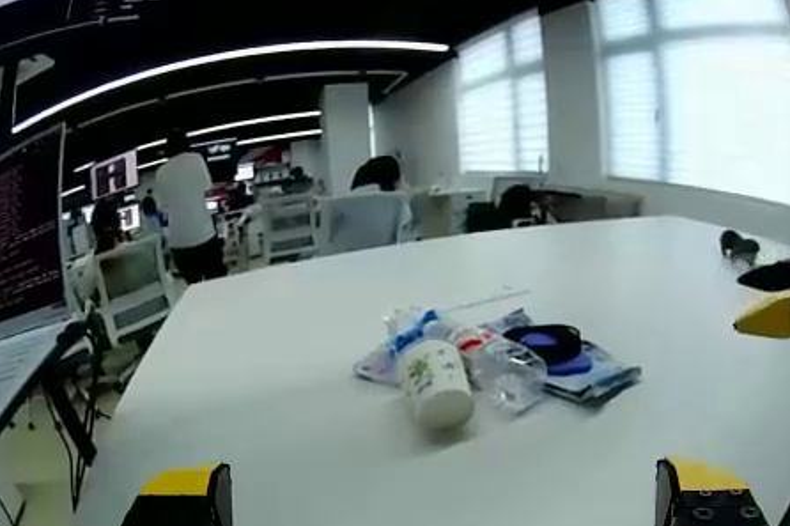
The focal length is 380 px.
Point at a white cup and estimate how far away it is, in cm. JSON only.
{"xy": [433, 372], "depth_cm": 34.7}
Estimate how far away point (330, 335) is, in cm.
57.3
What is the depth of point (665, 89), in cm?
196.5
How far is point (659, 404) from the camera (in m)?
0.348
